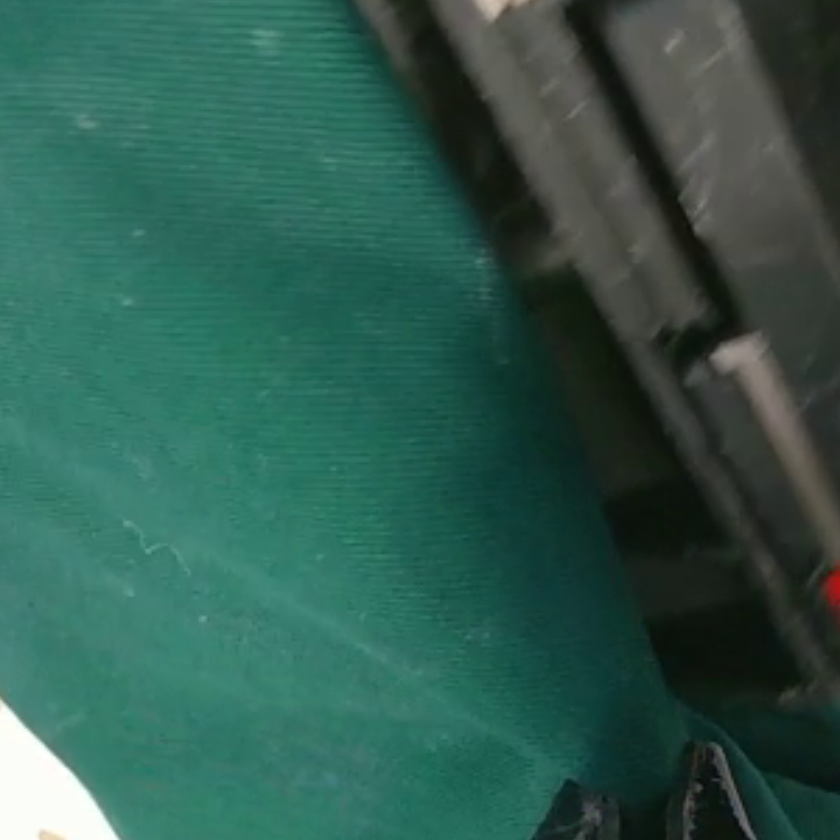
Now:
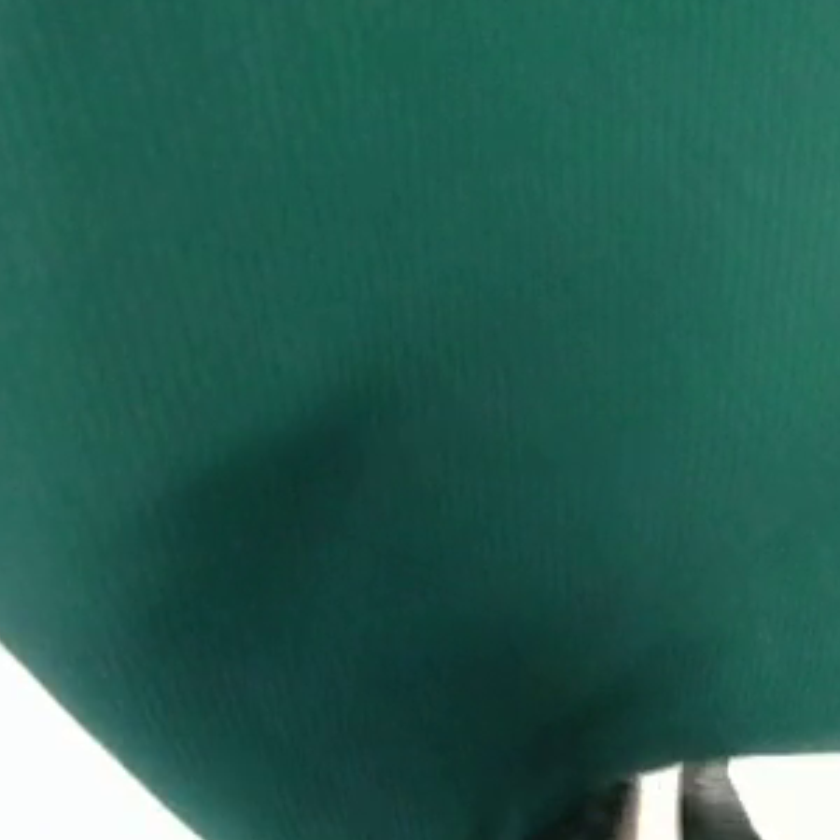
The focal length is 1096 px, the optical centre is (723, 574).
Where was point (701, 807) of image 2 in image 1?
on the gripper
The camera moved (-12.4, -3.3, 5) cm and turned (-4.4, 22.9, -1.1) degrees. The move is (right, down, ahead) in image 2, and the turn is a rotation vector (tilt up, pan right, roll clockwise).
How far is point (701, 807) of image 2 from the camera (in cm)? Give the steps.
Same point in image 1: it moves with the camera, so can't triangulate
Depth: about 11.6 cm
